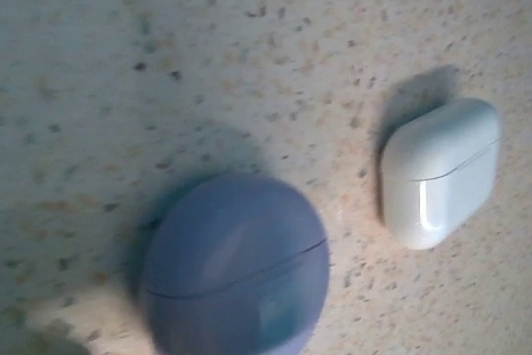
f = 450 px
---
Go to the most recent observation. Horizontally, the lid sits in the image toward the right.
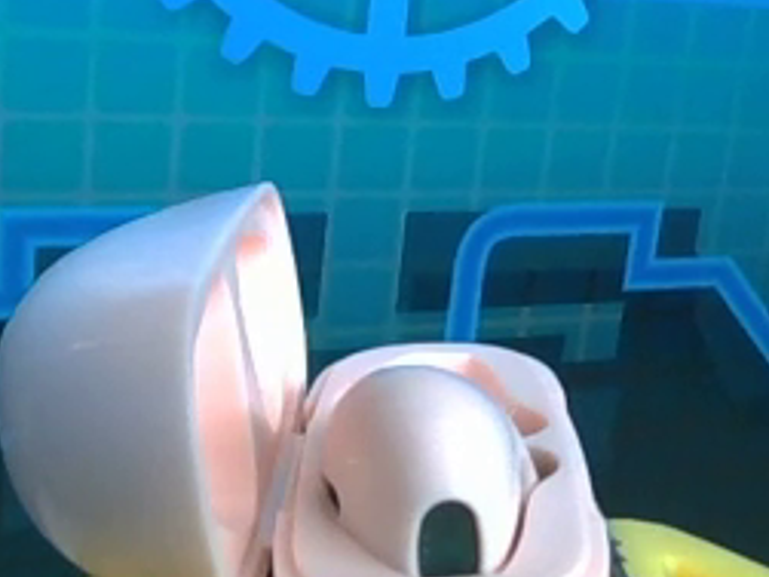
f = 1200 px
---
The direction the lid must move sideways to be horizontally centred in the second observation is right.
